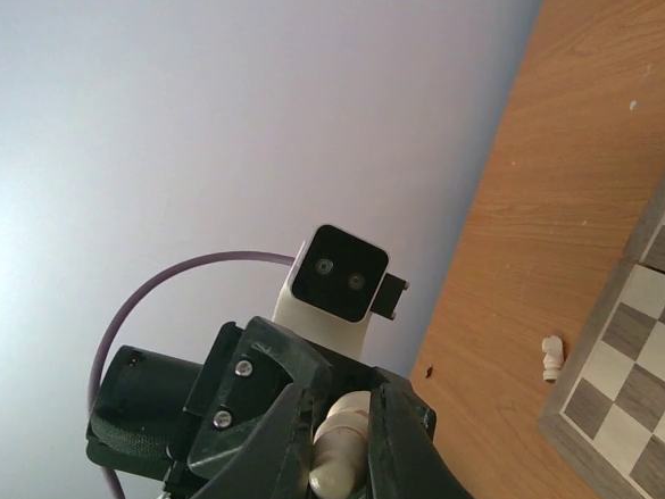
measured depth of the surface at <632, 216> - 342 mm
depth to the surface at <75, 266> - 592 mm
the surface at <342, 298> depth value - 225 mm
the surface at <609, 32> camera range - 433 mm
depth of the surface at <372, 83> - 622 mm
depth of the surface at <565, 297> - 386 mm
